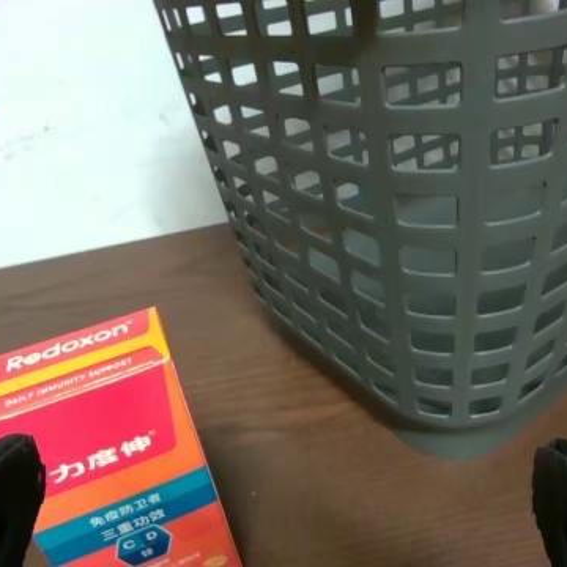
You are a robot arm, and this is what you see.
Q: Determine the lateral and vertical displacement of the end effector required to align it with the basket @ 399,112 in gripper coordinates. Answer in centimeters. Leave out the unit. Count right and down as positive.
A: 3.6, -4.9
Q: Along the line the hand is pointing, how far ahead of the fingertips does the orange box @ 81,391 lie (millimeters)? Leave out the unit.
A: 64
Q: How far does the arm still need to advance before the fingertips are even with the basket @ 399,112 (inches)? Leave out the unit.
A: 4.0
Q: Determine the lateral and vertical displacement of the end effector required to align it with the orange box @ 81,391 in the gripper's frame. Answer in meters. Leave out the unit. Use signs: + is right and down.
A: -0.068, 0.033
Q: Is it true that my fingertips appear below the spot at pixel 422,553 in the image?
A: no
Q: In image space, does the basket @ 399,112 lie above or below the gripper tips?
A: above
